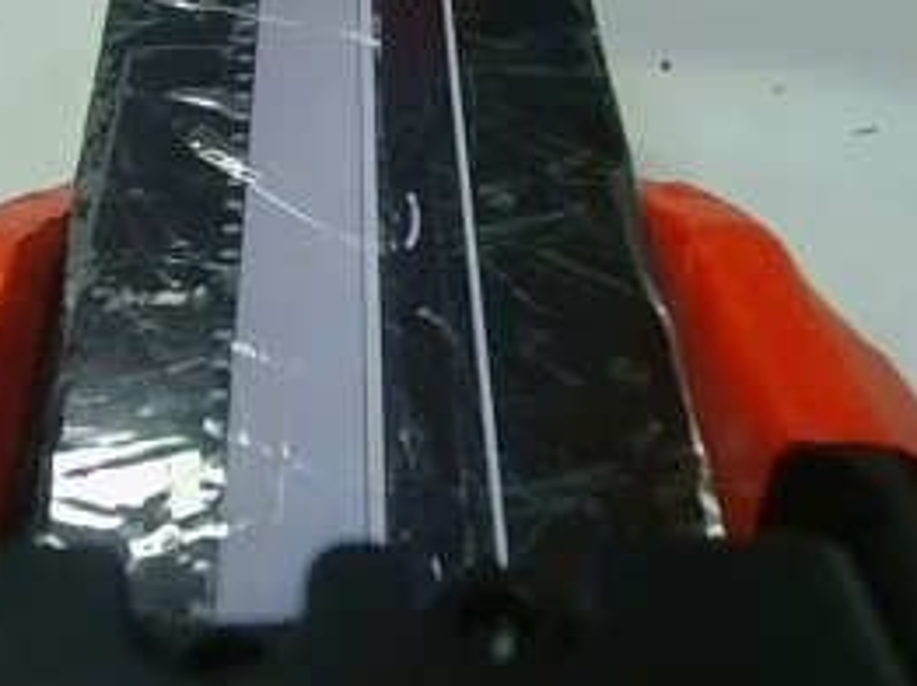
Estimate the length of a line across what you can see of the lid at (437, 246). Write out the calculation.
True size ≈ 5.8 cm
Edges: (68, 246), (642, 246)
Size in the image = 642 - 68 = 574 px
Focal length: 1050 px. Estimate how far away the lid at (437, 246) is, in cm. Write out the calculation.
Distance from the camera = focal length * true size / size in the image = 1050 * 5.8 / 574 = 10.6 cm
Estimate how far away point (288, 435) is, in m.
0.093
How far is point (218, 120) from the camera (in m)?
0.117
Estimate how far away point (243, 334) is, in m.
0.100
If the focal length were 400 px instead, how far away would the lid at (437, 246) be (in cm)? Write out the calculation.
Distance from the camera = focal length * true size / size in the image = 400 * 5.8 / 574 = 4.0 cm
